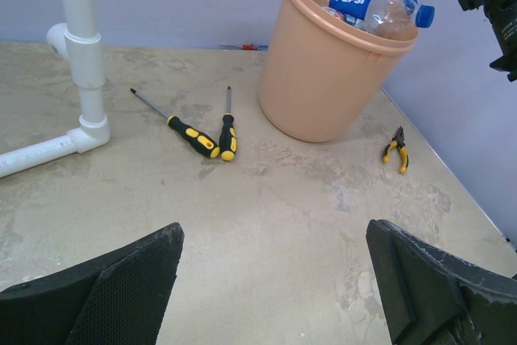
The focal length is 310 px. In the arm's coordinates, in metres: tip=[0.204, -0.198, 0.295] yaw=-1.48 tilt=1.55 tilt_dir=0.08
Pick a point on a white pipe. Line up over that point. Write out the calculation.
White pipe: at (35, 154)
Where the gripper would land: below the picture
Error right in the picture ~ -0.253 m
Error up in the picture ~ 0.194 m
Picture right, in the arm's axes = (cos(yaw), sin(yaw)) = (cos(-1.48), sin(-1.48)) = (0.091, -0.996)
Picture up, in the arm's axes = (-sin(yaw), cos(yaw)) = (0.996, 0.091)
Move = error right * picture right + error up * picture up = -0.253 * (0.091, -0.996) + 0.194 * (0.996, 0.091) = (0.170, 0.270) m
Target = tip + move = (0.204, -0.198) + (0.170, 0.270) = (0.374, 0.072) m
Distance to move = sqrt(0.170**2 + 0.270**2) = 0.319 m
Lined up already (within 0.02 m)? 0.319 >= 0.02, so no
